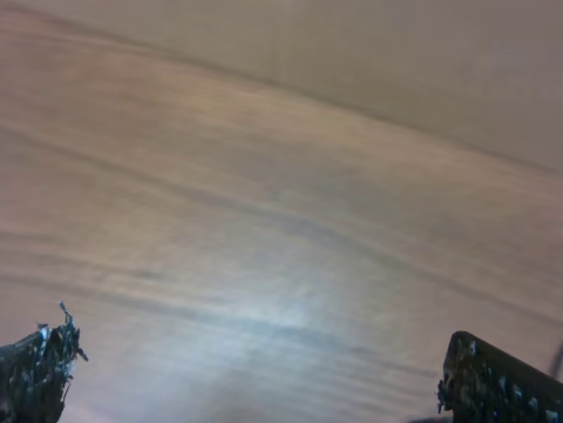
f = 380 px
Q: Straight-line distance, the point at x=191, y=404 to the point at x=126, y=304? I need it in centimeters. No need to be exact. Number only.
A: 10
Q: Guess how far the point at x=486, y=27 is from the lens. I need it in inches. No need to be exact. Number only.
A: 13
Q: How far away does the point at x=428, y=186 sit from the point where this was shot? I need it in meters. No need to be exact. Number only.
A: 0.42
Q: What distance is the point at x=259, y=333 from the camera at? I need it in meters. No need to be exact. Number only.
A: 0.34
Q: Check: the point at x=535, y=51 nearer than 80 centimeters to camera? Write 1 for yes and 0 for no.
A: 1
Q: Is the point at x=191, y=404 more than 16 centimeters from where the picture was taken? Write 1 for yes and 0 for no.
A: 1
